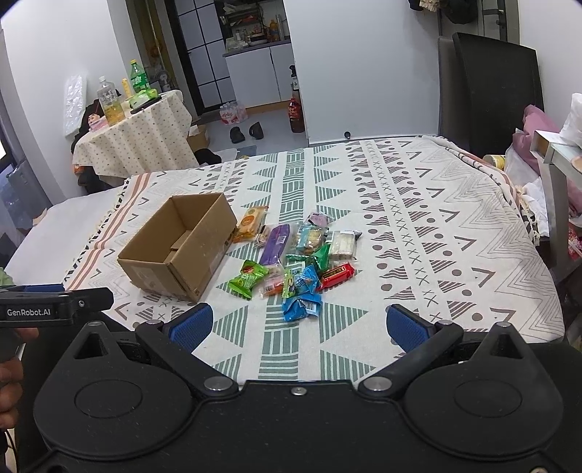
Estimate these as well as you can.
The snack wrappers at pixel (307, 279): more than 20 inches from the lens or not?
No.
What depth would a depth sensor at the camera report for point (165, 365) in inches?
2.5 inches.
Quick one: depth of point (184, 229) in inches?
23.9 inches.
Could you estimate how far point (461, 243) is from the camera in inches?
17.0 inches.
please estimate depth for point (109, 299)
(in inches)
7.0 inches.
